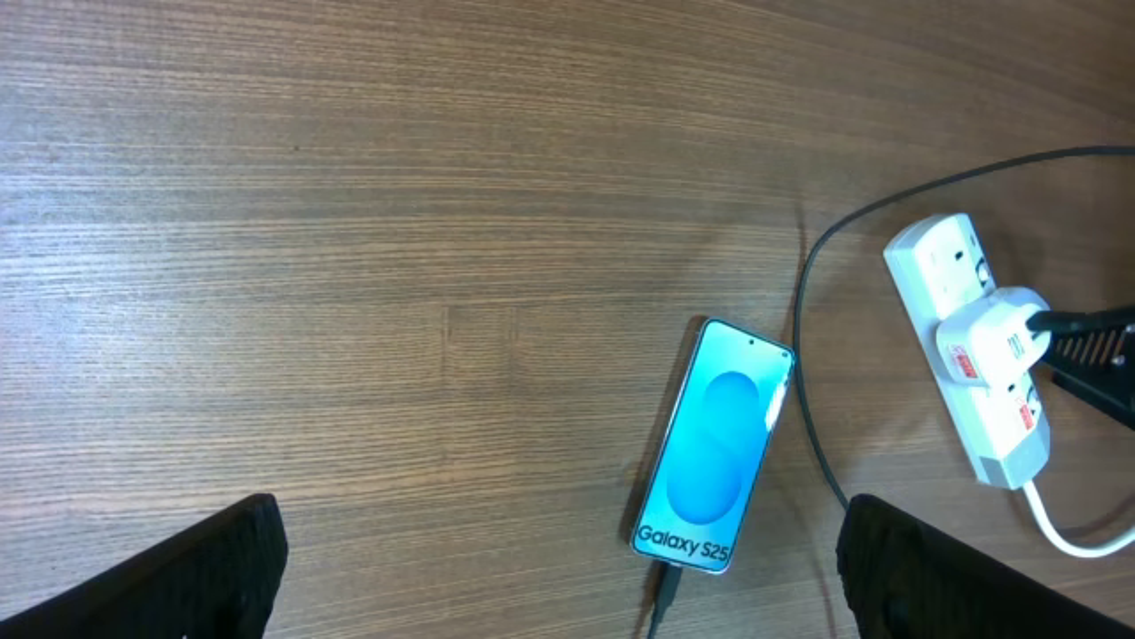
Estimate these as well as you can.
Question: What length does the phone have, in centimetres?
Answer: around 14.5 centimetres

